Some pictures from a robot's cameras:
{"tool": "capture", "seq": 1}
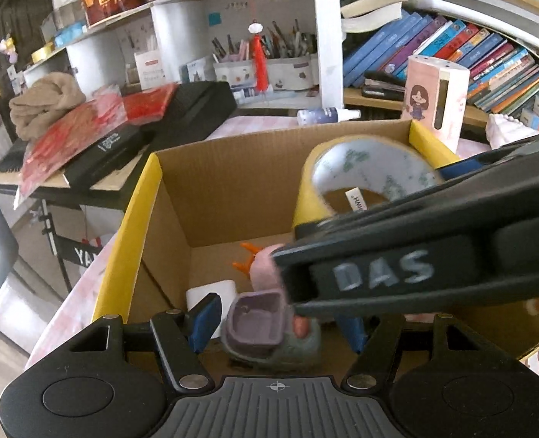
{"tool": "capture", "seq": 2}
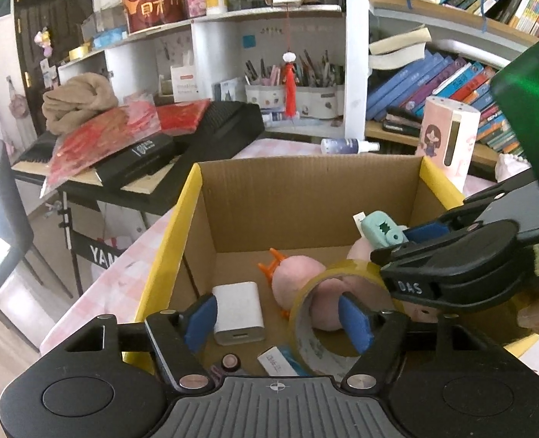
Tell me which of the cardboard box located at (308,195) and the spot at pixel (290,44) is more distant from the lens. The spot at pixel (290,44)
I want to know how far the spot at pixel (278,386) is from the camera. 58 millimeters
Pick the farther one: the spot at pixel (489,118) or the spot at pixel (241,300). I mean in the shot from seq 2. The spot at pixel (489,118)
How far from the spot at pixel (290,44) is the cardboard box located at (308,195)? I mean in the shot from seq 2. 669 millimeters
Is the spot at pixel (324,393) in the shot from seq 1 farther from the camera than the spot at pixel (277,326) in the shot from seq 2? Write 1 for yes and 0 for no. 0
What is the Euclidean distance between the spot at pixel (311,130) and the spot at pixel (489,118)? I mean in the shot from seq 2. 422 millimeters
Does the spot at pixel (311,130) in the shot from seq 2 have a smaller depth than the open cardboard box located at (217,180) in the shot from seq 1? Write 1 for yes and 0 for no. 0
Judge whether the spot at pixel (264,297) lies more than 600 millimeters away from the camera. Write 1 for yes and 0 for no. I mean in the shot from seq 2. 0
